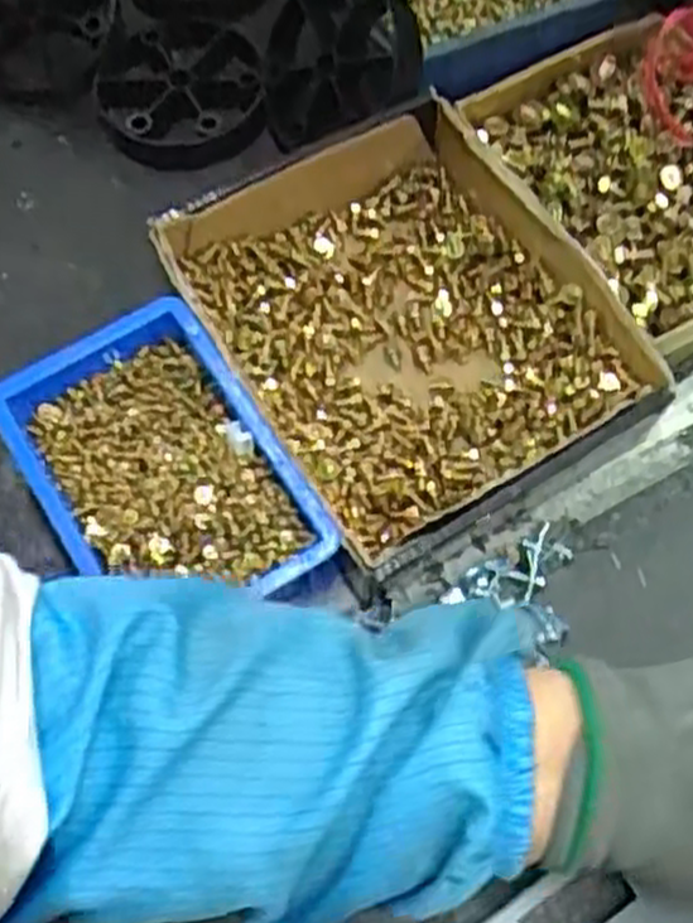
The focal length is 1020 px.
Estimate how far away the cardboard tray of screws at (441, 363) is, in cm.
48.5
